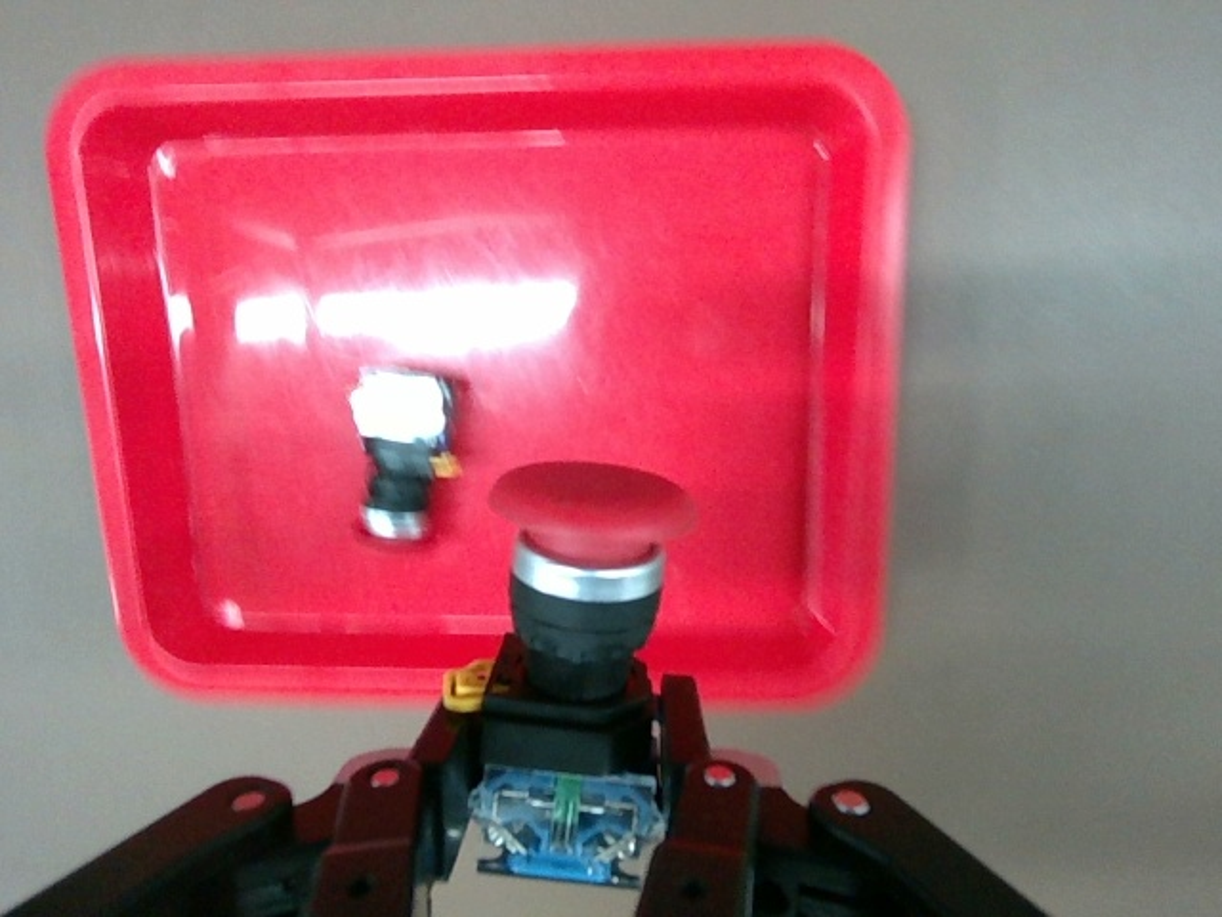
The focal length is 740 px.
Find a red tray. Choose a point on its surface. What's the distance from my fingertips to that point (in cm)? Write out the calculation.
Where the fingertips would meet: at (570, 746), depth ≈ 16.4 cm
Red tray: at (642, 247), depth ≈ 31.1 cm
Ahead = object depth - fingertip depth = 31.1 - 16.4 = 14.7 cm
Right of the fingertips ≈ 2.1 cm
Down from the fingertips ≈ -15.4 cm
Distance = √(ahead² + right² + down²) = √(14.7² + 2.1² + (-15.4)²) = 21.4 cm
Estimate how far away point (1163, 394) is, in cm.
31.6
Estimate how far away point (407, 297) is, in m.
0.319
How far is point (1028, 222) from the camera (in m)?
0.305
